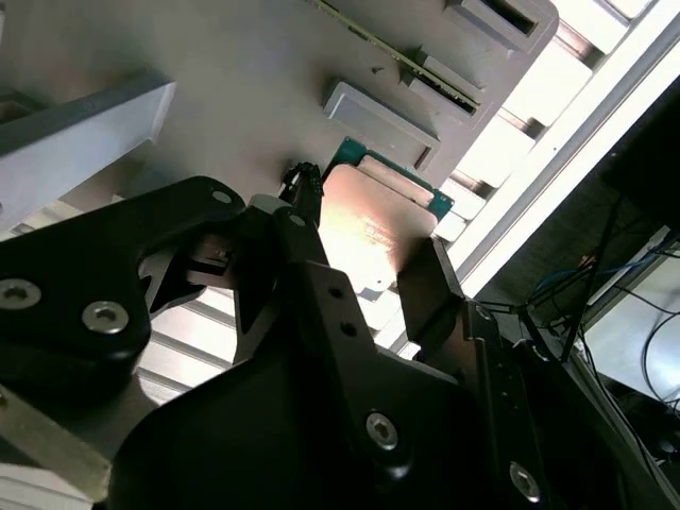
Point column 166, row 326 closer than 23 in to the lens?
Yes

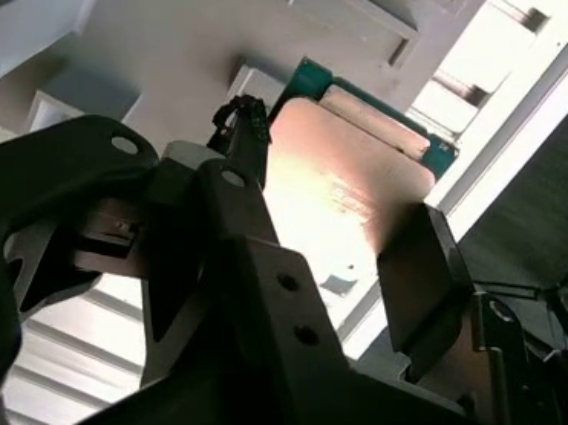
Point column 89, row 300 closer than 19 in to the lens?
Yes

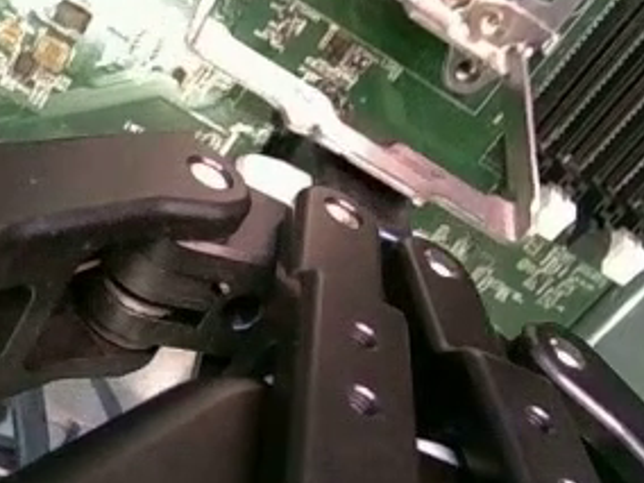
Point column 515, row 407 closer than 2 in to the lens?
No

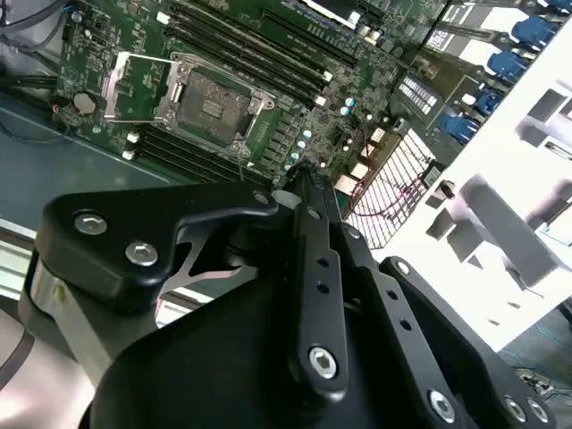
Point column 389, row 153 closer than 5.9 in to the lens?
No

